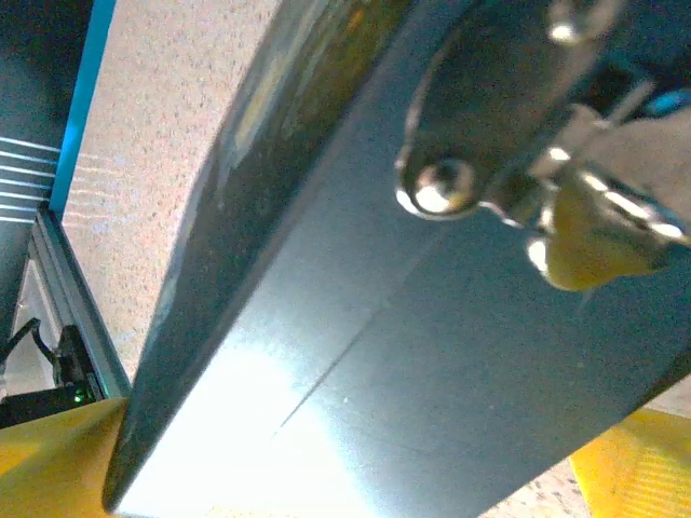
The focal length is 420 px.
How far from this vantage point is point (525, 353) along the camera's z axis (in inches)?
2.48

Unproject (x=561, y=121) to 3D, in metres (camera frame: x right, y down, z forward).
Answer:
(0.024, -0.016, 0.046)

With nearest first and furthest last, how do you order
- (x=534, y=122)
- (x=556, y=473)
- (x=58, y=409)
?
(x=534, y=122)
(x=556, y=473)
(x=58, y=409)

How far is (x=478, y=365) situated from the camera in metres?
0.064

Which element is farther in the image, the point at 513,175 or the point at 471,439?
the point at 471,439

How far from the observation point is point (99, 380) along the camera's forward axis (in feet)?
1.295

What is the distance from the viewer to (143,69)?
359mm

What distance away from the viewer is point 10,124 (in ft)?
1.638

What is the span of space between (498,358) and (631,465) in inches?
1.38

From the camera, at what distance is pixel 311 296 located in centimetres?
5.7

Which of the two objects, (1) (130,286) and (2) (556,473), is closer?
(2) (556,473)

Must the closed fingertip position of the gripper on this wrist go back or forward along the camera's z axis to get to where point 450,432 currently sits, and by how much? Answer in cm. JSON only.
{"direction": "back", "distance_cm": 2.0}

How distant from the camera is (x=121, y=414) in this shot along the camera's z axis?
8.5 centimetres

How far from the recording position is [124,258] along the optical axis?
0.371m

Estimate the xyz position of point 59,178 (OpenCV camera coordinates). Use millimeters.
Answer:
(-379, -112, 551)

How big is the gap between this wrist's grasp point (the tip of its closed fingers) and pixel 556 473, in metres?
0.087

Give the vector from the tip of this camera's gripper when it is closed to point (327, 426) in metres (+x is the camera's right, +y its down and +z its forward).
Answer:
(-0.005, -0.007, -0.022)

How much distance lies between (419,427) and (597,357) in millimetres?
30

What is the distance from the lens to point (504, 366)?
64 millimetres

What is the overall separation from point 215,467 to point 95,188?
0.435m

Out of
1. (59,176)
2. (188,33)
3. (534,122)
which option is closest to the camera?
(534,122)

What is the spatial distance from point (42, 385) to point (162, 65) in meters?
0.438

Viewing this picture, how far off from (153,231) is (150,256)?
0.066ft

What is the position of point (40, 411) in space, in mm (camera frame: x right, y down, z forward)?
(-265, 128, 361)

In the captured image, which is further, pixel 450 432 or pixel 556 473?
pixel 556 473

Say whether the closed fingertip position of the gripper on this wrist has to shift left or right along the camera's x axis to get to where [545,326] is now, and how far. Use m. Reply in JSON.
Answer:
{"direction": "right", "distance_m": 0.027}
